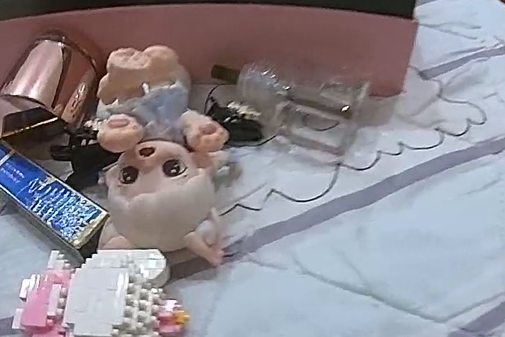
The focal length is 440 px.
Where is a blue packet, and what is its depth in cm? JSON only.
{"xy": [40, 191], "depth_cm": 17.3}
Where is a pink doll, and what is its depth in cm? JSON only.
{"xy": [161, 188], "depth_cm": 14.7}
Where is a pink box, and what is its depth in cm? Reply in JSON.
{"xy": [204, 45], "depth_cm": 19.5}
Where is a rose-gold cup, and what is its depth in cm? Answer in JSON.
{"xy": [44, 84], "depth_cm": 17.9}
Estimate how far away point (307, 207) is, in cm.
16.8
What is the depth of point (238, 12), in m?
0.178
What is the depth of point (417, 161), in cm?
17.5
